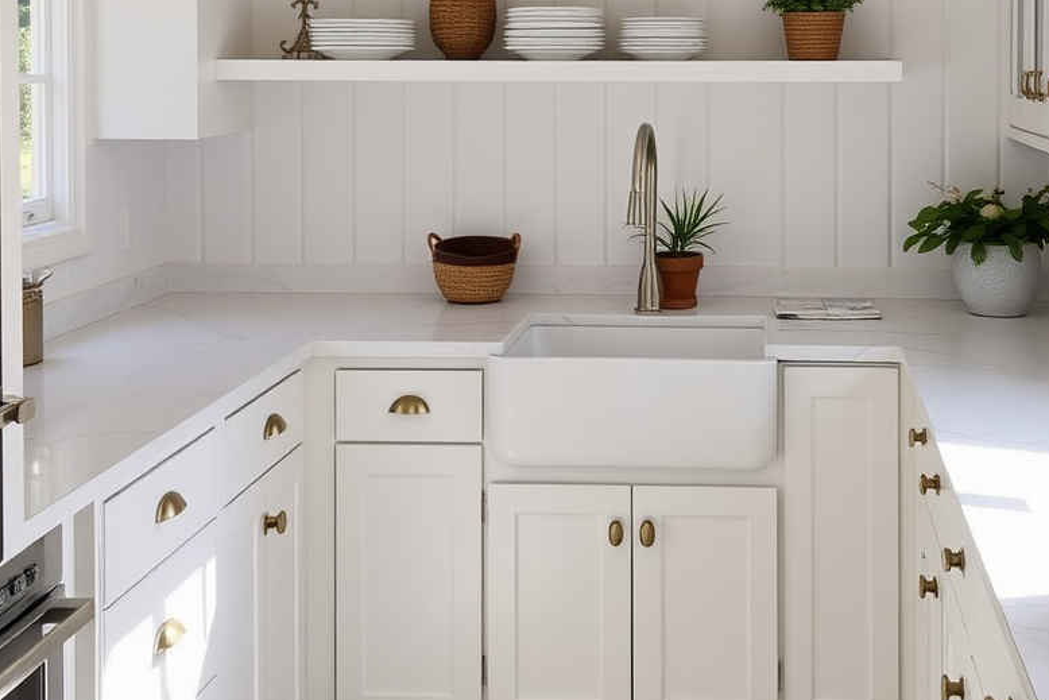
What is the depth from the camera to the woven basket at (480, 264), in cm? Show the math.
Opposite edges: (427, 244), (521, 244)
Real size across the line of sight ≈ 22.0 cm
Size in pixels = 521 - 427 = 94 px
Focal length ≈ 1580 px
Depth = focal length × real size / size in pixels = 1580 × 22.0 / 94 = 369.8 cm
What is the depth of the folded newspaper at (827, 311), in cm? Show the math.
Opposite edges: (773, 310), (880, 310)
Real size across the line of sight ≈ 24.2 cm
Size in pixels = 880 - 773 = 107 px
Depth = focal length × real size / size in pixels = 1580 × 24.2 / 107 = 357.3 cm
